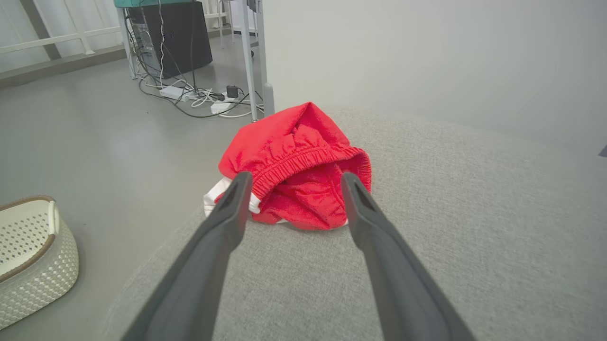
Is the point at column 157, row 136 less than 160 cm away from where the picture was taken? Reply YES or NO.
YES.

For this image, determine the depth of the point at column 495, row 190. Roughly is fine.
It's 24 cm away.

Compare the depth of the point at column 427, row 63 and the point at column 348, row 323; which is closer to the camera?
Should be the point at column 348, row 323.

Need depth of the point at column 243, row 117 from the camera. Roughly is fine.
It's 116 cm away.

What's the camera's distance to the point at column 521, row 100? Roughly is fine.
It's 54 cm away.

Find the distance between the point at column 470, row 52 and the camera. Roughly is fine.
I'd say 54 cm.

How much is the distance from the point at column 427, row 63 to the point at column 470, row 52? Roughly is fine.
That's roughly 10 cm.

